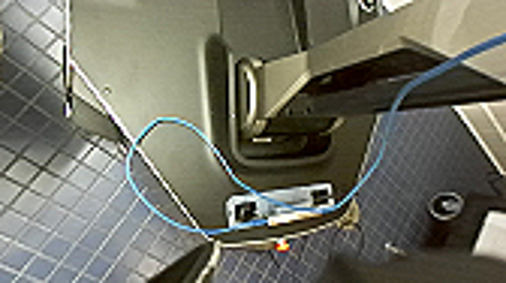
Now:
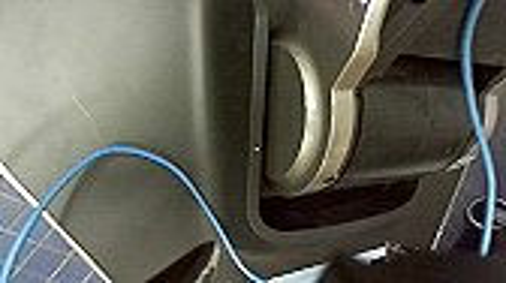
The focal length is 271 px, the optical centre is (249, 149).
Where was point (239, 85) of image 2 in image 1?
[223, 86]
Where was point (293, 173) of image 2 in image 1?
[248, 120]
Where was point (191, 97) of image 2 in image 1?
[200, 94]
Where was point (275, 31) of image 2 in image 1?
[240, 60]
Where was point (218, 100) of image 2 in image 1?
[213, 95]
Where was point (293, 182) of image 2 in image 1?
[249, 125]
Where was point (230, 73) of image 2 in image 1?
[218, 82]
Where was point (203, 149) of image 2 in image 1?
[206, 119]
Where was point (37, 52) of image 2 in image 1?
[135, 74]
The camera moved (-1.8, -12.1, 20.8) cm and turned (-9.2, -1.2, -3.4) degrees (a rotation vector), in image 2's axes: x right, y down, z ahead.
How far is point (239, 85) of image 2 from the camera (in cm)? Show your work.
In image 1: (223, 86)
Lens distortion: small
Corrected for the turn = (223, 86) rotated by (9.2, 1.2, 3.4) degrees = (233, 37)
Shift in y = 37 − 85 = -48 px
Pixels from centre = 37 − 149 = -112 px
Depth = (focal length × move down − pixels from centre × move ahead) / shift = (271 × (-12.1) − (-112) × 20.8) / (-48) = (-3279.1 − (-2329.6)) / (-48) = -949.5 / (-48) = 19.8 cm
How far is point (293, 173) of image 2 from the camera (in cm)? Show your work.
In image 1: (248, 120)
Lens distortion: small
Corrected for the turn = (248, 120) rotated by (9.2, 1.2, 3.4) degrees = (257, 75)
Shift in y = 75 − 173 = -98 px
Pixels from centre = 75 − 149 = -74 px
Depth = (focal length × move down − pixels from centre × move ahead) / shift = (271 × (-12.1) − (-74) × 20.8) / (-98) = (-3279.1 − (-1539.2)) / (-98) = -1739.9 / (-98) = 17.8 cm
